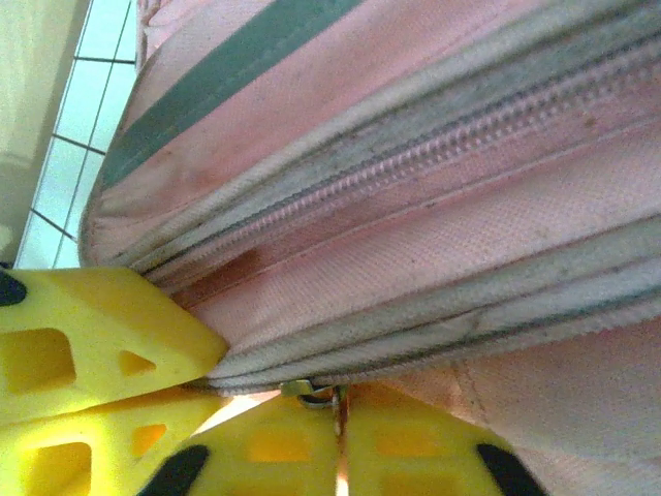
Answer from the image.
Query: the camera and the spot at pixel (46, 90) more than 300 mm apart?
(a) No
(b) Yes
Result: b
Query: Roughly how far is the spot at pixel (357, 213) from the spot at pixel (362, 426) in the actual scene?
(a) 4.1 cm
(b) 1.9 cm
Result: a
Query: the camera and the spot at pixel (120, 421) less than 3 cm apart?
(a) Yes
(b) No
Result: b
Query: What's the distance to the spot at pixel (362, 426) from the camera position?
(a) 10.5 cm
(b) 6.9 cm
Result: b
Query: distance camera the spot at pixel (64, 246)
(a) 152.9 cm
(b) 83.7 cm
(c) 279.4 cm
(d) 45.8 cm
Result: d
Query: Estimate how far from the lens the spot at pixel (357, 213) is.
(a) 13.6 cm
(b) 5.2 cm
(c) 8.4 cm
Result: c
